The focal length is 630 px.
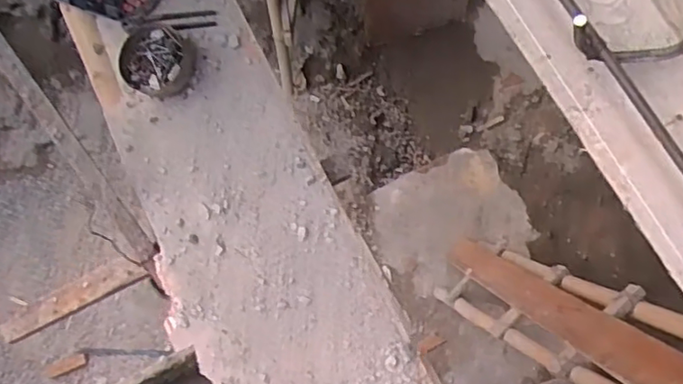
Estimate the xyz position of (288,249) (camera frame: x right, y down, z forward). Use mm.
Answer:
(-97, 105, 1150)

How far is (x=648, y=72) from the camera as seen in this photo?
43.1cm

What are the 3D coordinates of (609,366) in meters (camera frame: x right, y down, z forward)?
(0.787, 0.512, 1.842)

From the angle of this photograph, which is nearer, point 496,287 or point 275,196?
point 275,196

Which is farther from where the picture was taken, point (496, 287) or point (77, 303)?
point (496, 287)

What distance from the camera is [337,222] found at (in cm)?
115.9

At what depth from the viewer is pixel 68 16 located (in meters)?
1.158

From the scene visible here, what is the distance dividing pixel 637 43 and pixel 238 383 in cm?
89.1

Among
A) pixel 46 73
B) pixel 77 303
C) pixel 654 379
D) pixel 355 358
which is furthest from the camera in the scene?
pixel 46 73

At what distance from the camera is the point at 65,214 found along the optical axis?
271.7 cm

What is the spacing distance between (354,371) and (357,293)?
13.7cm

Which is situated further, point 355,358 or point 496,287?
point 496,287

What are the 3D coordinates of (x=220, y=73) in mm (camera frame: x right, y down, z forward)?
(-230, -225, 1189)

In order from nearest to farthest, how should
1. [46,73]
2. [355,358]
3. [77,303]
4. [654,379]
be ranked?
[355,358] → [77,303] → [654,379] → [46,73]

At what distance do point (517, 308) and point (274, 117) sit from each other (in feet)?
5.437

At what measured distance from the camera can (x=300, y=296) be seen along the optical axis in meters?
1.139

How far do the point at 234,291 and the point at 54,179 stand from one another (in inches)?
72.28

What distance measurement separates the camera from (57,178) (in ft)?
8.765

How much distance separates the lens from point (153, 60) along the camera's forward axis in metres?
1.123

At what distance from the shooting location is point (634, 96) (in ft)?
1.379

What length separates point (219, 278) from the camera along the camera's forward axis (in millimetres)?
1141

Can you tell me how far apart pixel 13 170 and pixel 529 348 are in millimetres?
2128

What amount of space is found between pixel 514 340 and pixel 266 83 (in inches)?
64.63
